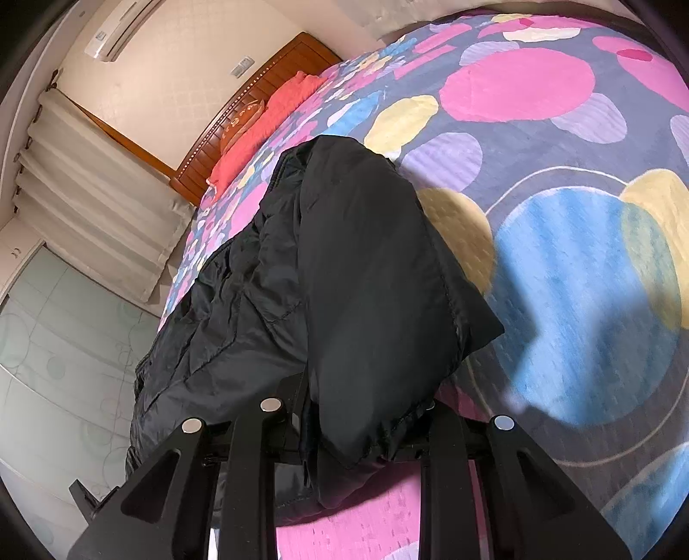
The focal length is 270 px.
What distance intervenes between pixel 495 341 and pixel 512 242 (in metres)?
0.053

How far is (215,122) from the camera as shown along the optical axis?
4.592 feet

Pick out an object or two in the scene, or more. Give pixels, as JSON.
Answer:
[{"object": "jacket", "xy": [357, 267]}, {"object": "bedspread", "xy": [581, 241]}]

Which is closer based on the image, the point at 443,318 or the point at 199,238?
the point at 443,318

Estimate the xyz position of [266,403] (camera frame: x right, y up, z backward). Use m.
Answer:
(-0.026, -0.037, -0.077)

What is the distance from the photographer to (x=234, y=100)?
52.27 inches

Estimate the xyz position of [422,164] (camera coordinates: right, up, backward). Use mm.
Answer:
(61, 102, -192)

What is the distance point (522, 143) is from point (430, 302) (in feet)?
0.476

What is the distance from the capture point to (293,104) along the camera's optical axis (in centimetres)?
107.4

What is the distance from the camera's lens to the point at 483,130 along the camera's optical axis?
15.7cm

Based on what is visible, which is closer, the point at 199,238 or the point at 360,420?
the point at 360,420

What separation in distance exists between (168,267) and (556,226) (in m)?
2.583

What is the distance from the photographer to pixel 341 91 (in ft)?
1.929

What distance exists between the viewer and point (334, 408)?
3.07 inches

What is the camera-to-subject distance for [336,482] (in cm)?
7.9

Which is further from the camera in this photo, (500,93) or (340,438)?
(500,93)

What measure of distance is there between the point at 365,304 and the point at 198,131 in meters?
2.071

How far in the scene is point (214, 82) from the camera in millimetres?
1218
